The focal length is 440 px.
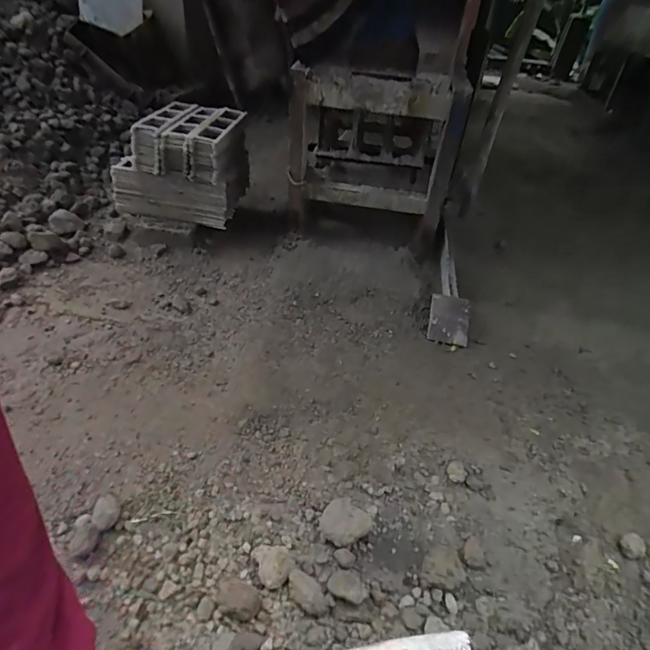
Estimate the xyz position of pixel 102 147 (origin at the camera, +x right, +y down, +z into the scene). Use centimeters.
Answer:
(-103.5, -82.4, 206.2)

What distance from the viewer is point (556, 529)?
922mm

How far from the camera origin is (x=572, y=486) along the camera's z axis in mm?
1014

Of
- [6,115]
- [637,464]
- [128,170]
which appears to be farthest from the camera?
[6,115]

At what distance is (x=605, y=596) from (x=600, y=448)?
37.6 cm

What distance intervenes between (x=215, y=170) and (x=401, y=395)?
0.944 meters

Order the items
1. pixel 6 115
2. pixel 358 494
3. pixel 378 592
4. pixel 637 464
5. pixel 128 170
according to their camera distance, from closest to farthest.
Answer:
pixel 378 592, pixel 358 494, pixel 637 464, pixel 128 170, pixel 6 115

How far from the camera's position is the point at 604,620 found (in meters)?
0.800

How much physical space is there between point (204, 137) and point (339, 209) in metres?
0.632

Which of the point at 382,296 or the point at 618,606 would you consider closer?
the point at 618,606

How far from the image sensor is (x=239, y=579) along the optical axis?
0.816 m

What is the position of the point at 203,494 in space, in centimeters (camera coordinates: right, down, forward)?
(-25.7, 35.9, 93.7)

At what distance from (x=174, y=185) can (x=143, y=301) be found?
43.8cm

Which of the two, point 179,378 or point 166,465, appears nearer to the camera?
point 166,465

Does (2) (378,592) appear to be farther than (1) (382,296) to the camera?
No

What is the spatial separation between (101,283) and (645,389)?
6.041 feet

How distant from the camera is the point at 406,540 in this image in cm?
89.3

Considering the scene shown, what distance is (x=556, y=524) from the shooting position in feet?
3.052

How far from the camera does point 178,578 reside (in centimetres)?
82.5

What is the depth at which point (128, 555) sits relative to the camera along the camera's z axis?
2.804 ft

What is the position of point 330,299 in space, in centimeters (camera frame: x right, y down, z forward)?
(1.8, -8.1, 143.3)

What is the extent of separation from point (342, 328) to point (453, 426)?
427 millimetres

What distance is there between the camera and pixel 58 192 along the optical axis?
176.4 centimetres
